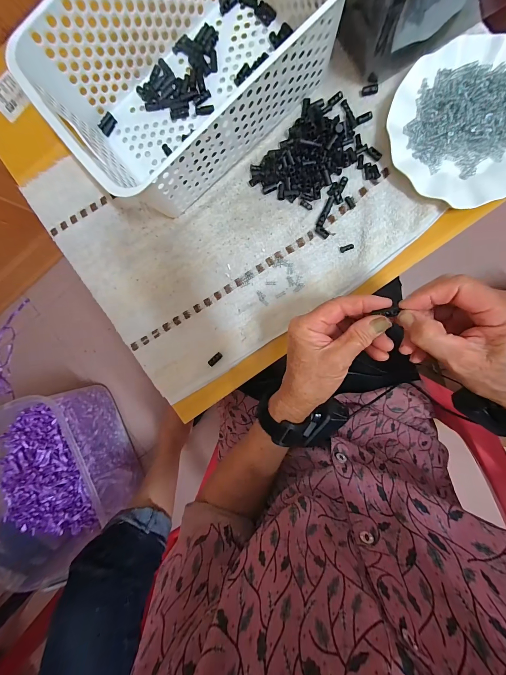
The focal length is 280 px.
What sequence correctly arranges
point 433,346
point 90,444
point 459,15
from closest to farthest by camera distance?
point 433,346, point 459,15, point 90,444

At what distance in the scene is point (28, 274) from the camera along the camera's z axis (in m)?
0.98

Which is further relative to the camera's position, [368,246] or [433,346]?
[368,246]

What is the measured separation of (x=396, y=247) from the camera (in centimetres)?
34.6

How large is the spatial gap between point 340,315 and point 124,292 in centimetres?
29.8

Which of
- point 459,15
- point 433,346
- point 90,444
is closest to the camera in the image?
point 433,346

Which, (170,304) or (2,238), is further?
(2,238)

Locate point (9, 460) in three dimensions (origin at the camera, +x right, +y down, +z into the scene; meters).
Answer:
(-0.665, 0.333, 0.781)

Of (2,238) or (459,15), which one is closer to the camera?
(459,15)

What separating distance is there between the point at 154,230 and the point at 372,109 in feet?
1.06

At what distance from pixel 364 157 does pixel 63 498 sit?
1.01m

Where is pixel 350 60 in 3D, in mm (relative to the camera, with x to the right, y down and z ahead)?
(120, -342, 327)

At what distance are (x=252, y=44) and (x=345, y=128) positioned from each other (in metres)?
0.16

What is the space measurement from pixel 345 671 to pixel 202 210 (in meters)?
0.44

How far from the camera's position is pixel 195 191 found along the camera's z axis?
0.34 meters

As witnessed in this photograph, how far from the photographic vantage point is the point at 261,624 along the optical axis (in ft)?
0.66

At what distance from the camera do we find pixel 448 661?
0.592ft

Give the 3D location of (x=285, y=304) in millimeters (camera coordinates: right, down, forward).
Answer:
(44, -46, 371)

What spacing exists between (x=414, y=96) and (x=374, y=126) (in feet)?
0.16

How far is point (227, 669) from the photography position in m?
0.19

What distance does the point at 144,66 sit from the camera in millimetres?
351

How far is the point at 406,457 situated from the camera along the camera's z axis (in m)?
0.37

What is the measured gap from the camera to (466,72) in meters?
0.31
